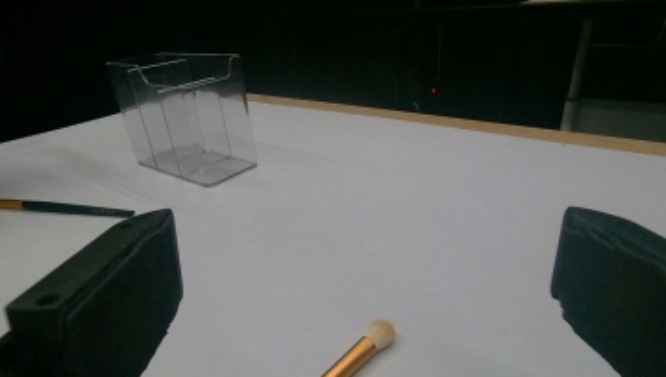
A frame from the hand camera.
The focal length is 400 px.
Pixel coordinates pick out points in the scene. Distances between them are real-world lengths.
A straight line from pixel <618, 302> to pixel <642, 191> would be 277 mm long.
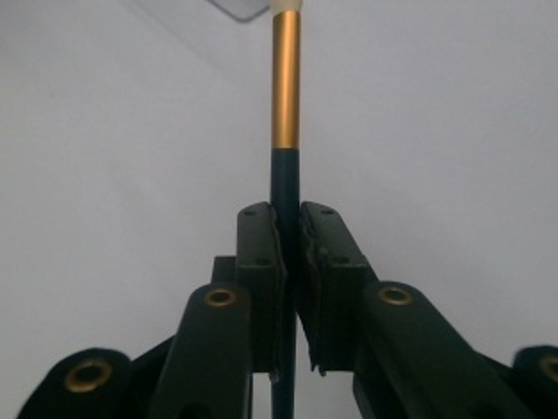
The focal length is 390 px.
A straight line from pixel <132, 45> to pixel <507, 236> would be 250 mm long.
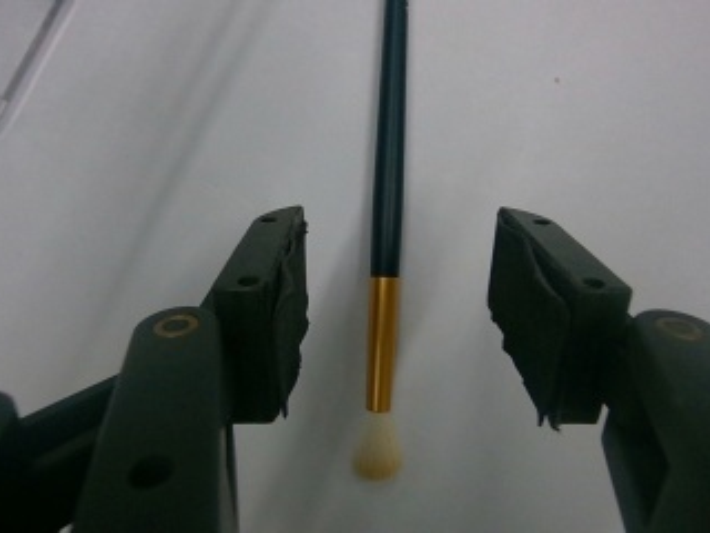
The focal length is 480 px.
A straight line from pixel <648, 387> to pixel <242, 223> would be 100 mm long.
